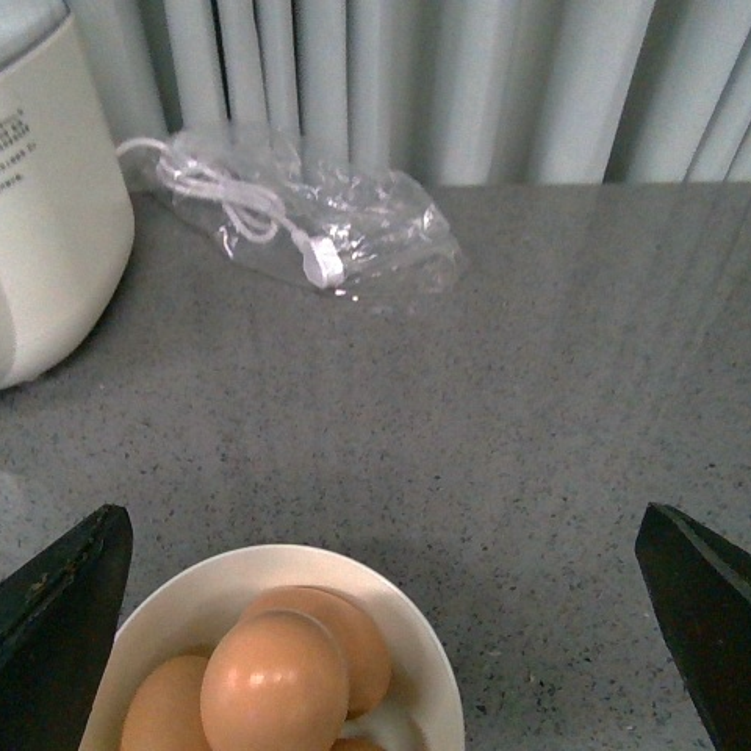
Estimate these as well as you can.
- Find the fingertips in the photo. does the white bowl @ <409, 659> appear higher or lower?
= lower
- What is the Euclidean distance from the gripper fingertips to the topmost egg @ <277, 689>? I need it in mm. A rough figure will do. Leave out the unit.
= 89
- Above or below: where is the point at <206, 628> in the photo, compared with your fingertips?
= below
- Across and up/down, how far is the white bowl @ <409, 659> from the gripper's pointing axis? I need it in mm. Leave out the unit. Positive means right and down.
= [21, 117]
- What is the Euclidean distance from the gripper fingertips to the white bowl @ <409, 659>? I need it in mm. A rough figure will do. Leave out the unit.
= 133
